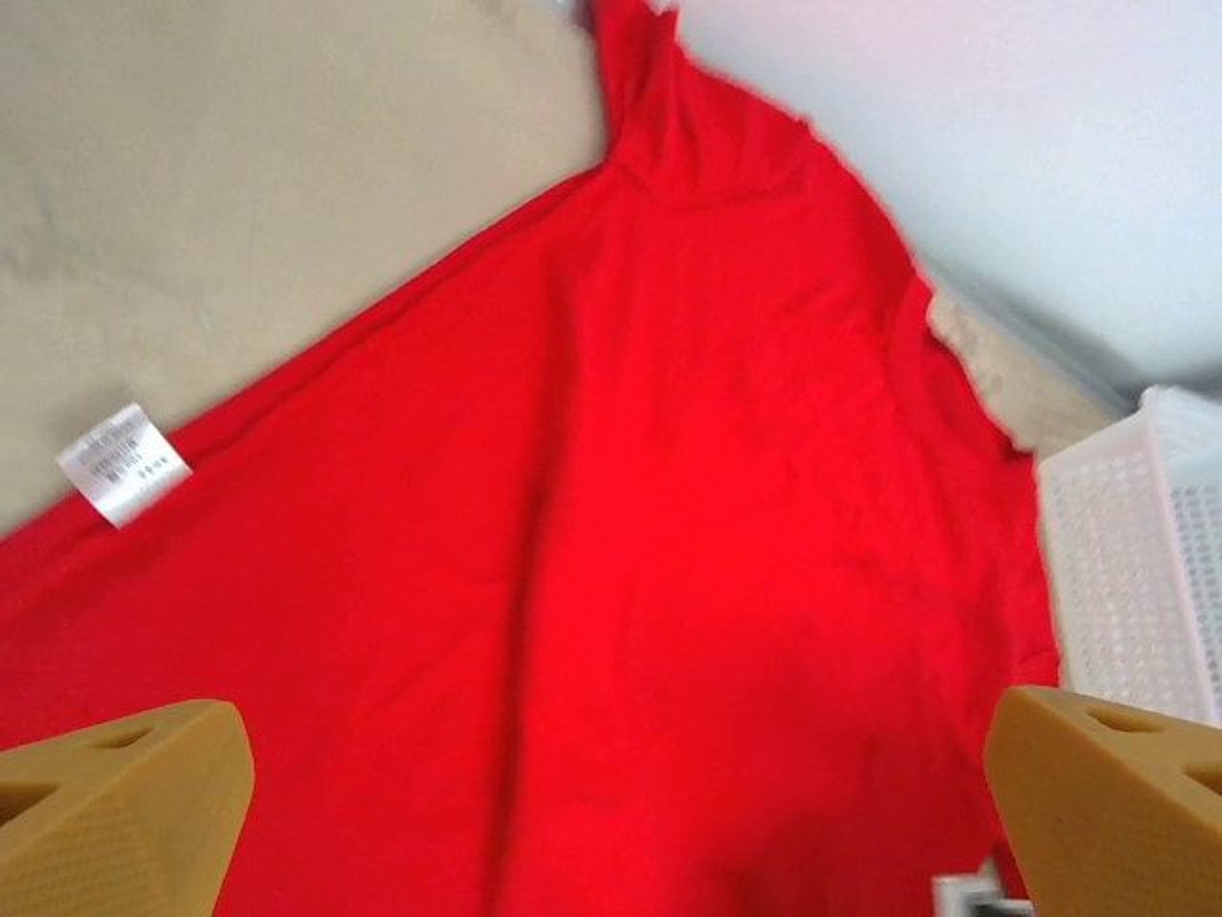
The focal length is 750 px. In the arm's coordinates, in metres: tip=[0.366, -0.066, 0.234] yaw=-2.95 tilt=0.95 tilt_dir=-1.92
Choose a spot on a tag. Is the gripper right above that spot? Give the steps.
Tag: pixel (123, 463)
Where the gripper would land: (253, 702)
Error right in the picture ≈ -0.054 m
Error up in the picture ≈ 0.078 m
Picture right, in the arm's axes = (cos(yaw), sin(yaw)) = (cos(-2.95), sin(-2.95)) = (-0.982, -0.190)
Picture up, in the arm's axes = (-sin(yaw), cos(yaw)) = (0.190, -0.982)
Move = error right × picture right + error up × picture up = -0.054 × (-0.982, -0.190) + 0.078 × (0.190, -0.982) = (0.068, -0.066) m
Goal = tip + move = (0.366, -0.066) + (0.068, -0.066) = (0.434, -0.132) m
Length of the move = √(0.068² + (-0.066)²) = 0.095 m
Lined up (within 0.02 m)? 0.095 ≥ 0.02, so no
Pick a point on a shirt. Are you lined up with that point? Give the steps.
Shirt: pixel (690, 497)
Where the gripper would land: (253, 702)
Error right in the picture ≈ 0.200 m
Error up in the picture ≈ 0.105 m
Picture right, in the arm's axes = (cos(yaw), sin(yaw)) = (cos(-2.95), sin(-2.95)) = (-0.982, -0.190)
Picture up, in the arm's axes = (-sin(yaw), cos(yaw)) = (0.190, -0.982)
Move = error right × picture right + error up × picture up = 0.200 × (-0.982, -0.190) + 0.105 × (0.190, -0.982) = (-0.176, -0.141) m
Goal = tip + move = (0.366, -0.066) + (-0.176, -0.141) = (0.190, -0.207) m
Length of the move = √((-0.176)² + (-0.141)²) = 0.226 m
Lined up (within 0.02 m)? 0.226 ≥ 0.02, so no
